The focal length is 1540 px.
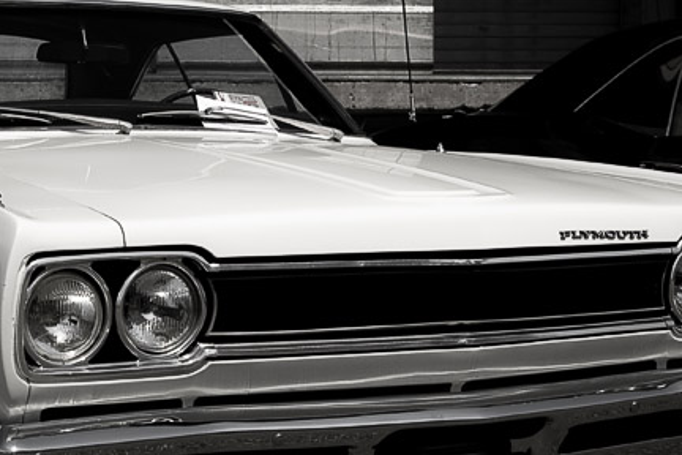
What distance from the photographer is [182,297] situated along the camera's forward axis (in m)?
2.87

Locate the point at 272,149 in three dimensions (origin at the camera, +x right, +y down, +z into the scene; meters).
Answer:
(-0.18, -0.20, 3.98)

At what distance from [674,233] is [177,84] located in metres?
1.68

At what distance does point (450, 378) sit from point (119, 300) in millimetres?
714

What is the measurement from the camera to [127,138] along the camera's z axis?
13.0 ft

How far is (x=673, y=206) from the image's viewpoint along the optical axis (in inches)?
134

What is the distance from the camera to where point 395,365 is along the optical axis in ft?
9.93

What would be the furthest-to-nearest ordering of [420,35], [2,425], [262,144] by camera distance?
[420,35] > [262,144] > [2,425]

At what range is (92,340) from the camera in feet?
9.16

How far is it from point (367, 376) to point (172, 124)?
57.2 inches

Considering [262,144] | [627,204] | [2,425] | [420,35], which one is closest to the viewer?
[2,425]

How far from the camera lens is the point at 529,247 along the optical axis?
10.3ft

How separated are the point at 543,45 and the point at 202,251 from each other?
959 centimetres

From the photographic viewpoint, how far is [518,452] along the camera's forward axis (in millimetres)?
3163

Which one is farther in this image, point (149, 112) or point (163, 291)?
point (149, 112)

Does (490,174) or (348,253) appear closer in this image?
(348,253)

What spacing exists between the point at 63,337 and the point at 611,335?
3.93ft

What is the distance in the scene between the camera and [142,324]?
285 cm

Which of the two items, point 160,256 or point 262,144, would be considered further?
point 262,144

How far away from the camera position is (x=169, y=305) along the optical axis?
9.38 ft

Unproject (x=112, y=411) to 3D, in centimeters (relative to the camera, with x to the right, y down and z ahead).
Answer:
(-42, 34, 280)

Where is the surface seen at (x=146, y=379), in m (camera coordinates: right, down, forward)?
(-0.36, 0.28, 2.80)

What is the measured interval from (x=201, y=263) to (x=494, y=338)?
663mm
